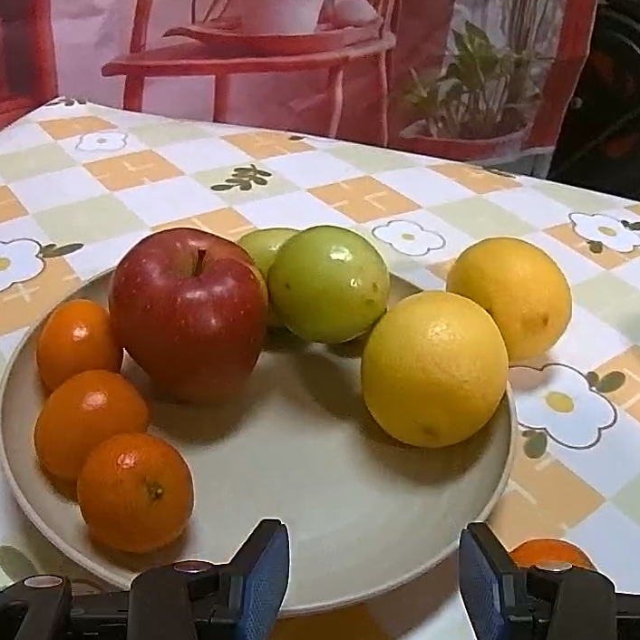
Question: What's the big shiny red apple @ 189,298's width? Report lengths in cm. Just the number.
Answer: 5.9

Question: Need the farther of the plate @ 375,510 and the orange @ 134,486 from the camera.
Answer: plate

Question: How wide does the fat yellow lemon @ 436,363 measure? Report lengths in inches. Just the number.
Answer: 2.1

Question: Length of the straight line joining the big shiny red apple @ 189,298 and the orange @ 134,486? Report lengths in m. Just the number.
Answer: 0.072

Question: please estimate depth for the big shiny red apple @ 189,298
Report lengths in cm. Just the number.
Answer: 23.2

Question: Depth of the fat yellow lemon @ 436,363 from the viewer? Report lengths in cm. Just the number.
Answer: 23.6

